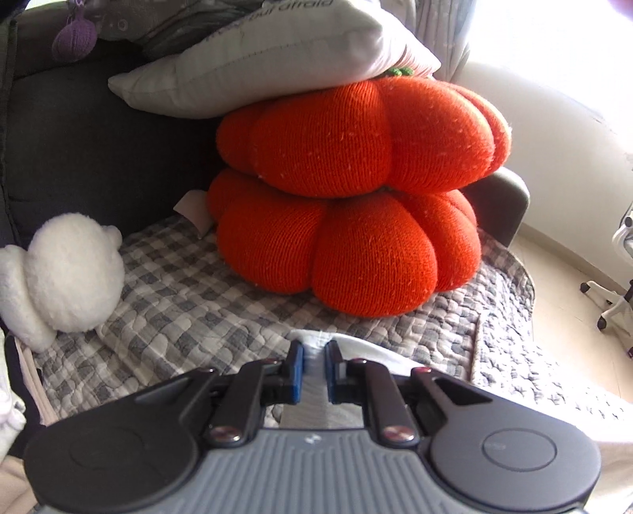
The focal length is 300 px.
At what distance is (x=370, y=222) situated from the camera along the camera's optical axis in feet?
0.868

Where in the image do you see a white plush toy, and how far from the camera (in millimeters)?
(67, 272), 179 millimeters

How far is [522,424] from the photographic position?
2.11 inches

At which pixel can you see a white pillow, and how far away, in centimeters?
(277, 59), 18.0 centimeters

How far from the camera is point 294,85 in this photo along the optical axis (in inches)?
8.19

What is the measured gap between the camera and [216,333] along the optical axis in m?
0.233

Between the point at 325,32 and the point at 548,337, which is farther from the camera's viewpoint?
the point at 548,337

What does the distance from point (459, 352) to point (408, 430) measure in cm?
24.7

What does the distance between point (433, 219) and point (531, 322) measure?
0.324 metres

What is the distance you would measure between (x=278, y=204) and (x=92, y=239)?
18.0 centimetres

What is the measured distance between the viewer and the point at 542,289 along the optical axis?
3.738ft

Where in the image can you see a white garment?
[380,354]

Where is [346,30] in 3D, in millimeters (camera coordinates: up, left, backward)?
(163, -23, -142)

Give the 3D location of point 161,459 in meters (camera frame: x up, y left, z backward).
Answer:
(-0.038, 0.031, -0.048)

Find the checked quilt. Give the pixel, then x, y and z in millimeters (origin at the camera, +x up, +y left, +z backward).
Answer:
(190,316), at (-33, 107, -244)

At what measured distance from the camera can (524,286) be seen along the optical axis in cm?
44.4

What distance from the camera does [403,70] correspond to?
27.5 centimetres

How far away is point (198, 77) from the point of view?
0.218 metres

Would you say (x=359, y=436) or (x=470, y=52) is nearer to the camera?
(x=359, y=436)

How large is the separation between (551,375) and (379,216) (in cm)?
26.6

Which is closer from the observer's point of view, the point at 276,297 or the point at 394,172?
the point at 394,172
